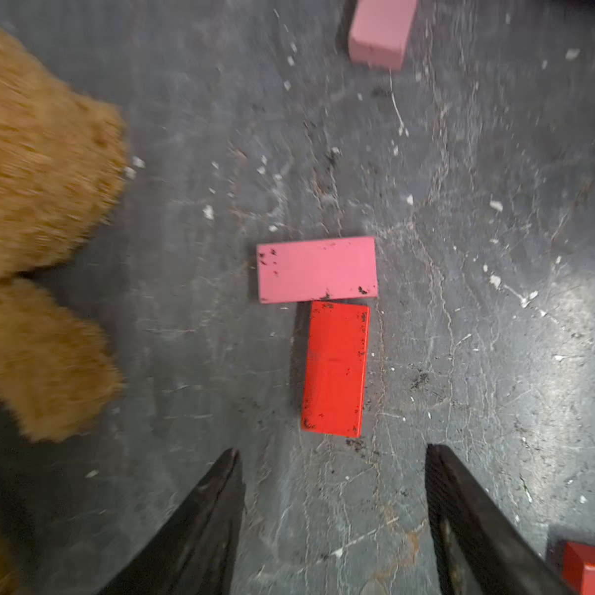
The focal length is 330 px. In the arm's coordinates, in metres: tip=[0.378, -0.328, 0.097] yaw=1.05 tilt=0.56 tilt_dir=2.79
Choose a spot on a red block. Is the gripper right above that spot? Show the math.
Red block: pixel (334, 368)
Where the gripper would land: (350, 408)
Gap right in the picture ≈ -0.008 m
Gap up in the picture ≈ 0.017 m
Picture right, in the arm's axes = (cos(yaw), sin(yaw)) = (cos(1.05), sin(1.05)) = (0.498, 0.867)
Picture up, in the arm's axes = (-sin(yaw), cos(yaw)) = (-0.867, 0.498)
Move = gap right * picture right + gap up * picture up = -0.008 * (0.498, 0.867) + 0.017 * (-0.867, 0.498) = (-0.019, 0.002) m
Goal = tip + move = (0.378, -0.328) + (-0.019, 0.002) = (0.359, -0.326) m
Distance to move = sqrt((-0.019)^2 + 0.002^2) = 0.019 m
Lined up (within 0.02 m)? 0.019 < 0.02, so yes
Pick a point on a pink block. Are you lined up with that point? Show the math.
Pink block: pixel (316, 269)
Where the gripper would land: (350, 408)
Gap right in the picture ≈ -0.017 m
Gap up in the picture ≈ 0.063 m
Picture right, in the arm's axes = (cos(yaw), sin(yaw)) = (cos(1.05), sin(1.05)) = (0.498, 0.867)
Picture up, in the arm's axes = (-sin(yaw), cos(yaw)) = (-0.867, 0.498)
Move = gap right * picture right + gap up * picture up = -0.017 * (0.498, 0.867) + 0.063 * (-0.867, 0.498) = (-0.063, 0.017) m
Goal = tip + move = (0.378, -0.328) + (-0.063, 0.017) = (0.315, -0.311) m
Distance to move = sqrt((-0.063)^2 + 0.017^2) = 0.065 m
Lined up (within 0.02 m)? 0.065 >= 0.02, so no
